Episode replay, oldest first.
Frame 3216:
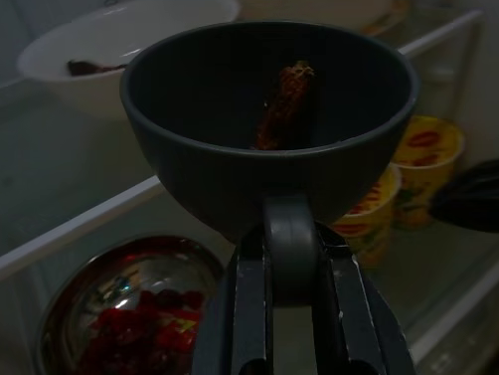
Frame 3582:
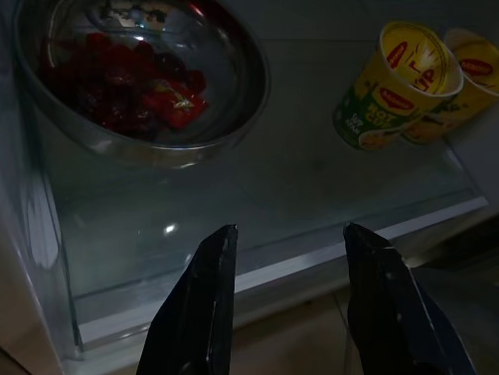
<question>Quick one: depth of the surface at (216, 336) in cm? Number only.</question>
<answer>7.3</answer>
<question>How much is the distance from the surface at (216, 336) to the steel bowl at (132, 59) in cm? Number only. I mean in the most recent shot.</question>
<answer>29.7</answer>
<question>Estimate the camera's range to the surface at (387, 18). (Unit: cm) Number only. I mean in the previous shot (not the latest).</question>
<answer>36.3</answer>
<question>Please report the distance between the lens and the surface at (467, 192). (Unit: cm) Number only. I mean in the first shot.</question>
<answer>19.2</answer>
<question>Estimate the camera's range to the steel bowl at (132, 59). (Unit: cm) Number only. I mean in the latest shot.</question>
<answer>32.7</answer>
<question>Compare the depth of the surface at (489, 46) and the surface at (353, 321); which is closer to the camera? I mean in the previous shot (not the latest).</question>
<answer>surface at (353, 321)</answer>
